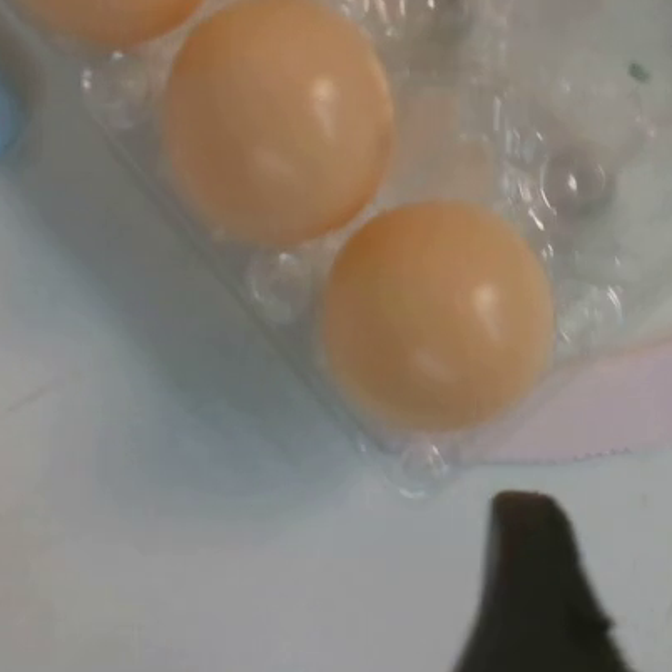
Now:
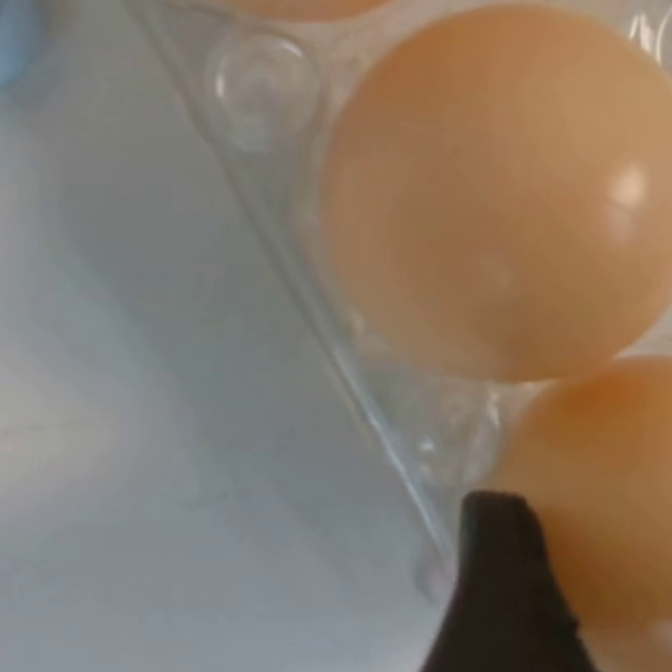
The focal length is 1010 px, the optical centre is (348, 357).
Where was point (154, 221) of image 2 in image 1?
[117, 213]
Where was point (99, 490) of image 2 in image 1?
[120, 397]
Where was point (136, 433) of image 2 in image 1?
[136, 355]
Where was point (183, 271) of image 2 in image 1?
[143, 241]
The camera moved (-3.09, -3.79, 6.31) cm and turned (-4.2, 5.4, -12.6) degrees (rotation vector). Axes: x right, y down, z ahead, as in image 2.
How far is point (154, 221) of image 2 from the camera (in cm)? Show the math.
Same point in image 1: (117, 213)
Lens distortion: small
With the camera's turn undone = (117, 213) rotated by (4.2, -5.4, 12.6) degrees = (58, 73)
Shift in y = 73 - 221 = -148 px
Pixels from centre = 73 - 357 = -284 px
Depth = (focal length × move down - pixels from centre × move ahead) / shift = (1010 × (-3.79) - (-284) × 6.31) / (-148) = (-3827.9 - (-1792.04)) / (-148) = -2035.86 / (-148) = 13.8 cm
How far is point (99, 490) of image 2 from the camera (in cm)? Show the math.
Same point in image 1: (120, 397)
Lens distortion: small
With the camera's turn undone = (120, 397) rotated by (4.2, -5.4, 12.6) degrees = (23, 261)
Shift in y = 261 - 490 = -229 px
Pixels from centre = 261 - 357 = -96 px
Depth = (focal length × move down - pixels from centre × move ahead) / shift = (1010 × (-3.79) - (-96) × 6.31) / (-229) = (-3827.9 - (-605.76)) / (-229) = -3222.14 / (-229) = 14.1 cm
